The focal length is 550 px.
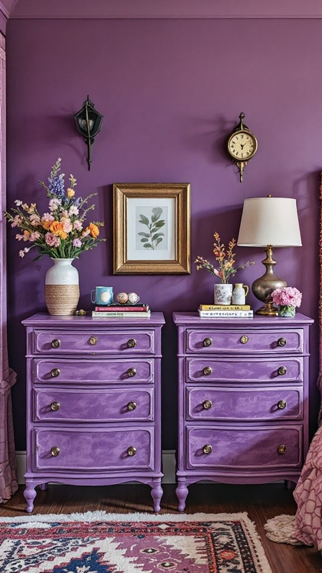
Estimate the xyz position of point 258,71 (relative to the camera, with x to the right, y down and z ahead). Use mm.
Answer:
(597, -1312, 3377)

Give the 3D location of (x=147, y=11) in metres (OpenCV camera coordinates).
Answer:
(-0.08, -1.66, 3.34)

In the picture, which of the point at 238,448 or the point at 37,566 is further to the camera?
the point at 238,448

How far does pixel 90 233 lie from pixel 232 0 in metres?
1.66

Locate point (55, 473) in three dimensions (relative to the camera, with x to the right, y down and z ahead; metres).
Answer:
(-0.56, 1.00, 2.95)

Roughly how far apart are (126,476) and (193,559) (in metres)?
0.62

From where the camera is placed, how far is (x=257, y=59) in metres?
3.38

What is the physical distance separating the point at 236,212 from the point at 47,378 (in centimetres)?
150

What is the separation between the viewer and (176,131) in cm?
338

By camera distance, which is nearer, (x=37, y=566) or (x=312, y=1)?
(x=37, y=566)

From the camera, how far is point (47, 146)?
3.39 m

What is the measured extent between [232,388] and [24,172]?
5.89ft

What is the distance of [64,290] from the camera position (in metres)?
3.11

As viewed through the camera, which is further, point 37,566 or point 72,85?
point 72,85

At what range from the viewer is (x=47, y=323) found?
9.56ft

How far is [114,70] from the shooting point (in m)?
3.37

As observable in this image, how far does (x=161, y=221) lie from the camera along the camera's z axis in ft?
11.2

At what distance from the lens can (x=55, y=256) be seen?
3160 millimetres

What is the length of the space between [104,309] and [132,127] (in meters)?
1.15

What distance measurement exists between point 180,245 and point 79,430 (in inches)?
49.1

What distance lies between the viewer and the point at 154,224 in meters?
3.40
